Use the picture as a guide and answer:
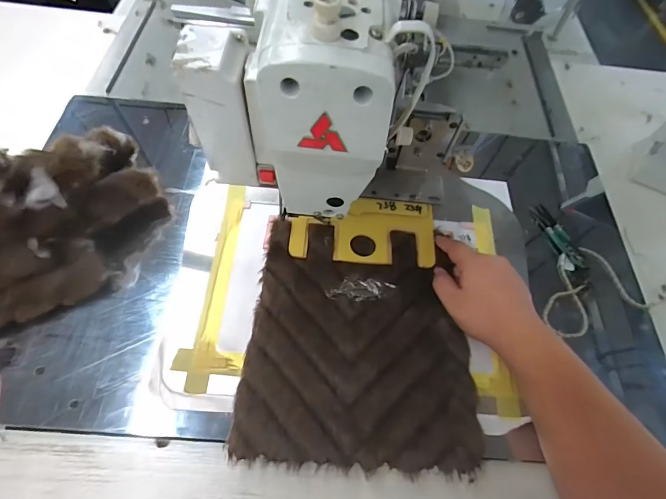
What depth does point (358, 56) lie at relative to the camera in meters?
0.24

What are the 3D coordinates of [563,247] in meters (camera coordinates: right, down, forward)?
(0.311, -0.003, 0.487)

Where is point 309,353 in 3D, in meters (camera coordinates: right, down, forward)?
(-0.025, 0.111, 0.384)

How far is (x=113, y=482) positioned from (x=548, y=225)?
59.4 centimetres

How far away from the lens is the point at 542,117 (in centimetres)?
61.6

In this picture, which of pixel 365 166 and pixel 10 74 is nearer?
pixel 365 166

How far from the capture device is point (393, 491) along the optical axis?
36.4cm

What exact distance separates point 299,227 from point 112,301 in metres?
0.23

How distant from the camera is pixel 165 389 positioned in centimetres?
37.0

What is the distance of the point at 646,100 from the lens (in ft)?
2.22

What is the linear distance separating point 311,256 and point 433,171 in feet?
0.71

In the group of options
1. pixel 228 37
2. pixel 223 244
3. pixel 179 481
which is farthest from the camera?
pixel 223 244

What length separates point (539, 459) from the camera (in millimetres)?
369

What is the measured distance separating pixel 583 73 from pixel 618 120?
5.78 inches

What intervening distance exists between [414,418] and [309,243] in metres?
0.23

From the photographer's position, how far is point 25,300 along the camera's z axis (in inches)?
14.76

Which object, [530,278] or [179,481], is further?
[530,278]

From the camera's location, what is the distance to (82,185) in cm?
39.3

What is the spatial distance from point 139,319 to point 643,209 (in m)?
0.80

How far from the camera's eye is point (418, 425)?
1.188 feet

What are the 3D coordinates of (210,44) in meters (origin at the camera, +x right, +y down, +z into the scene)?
(-0.084, -0.142, 0.250)

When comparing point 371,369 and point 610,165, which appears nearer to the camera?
point 371,369

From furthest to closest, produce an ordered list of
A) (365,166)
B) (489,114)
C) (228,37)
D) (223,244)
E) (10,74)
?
(10,74) → (489,114) → (223,244) → (365,166) → (228,37)
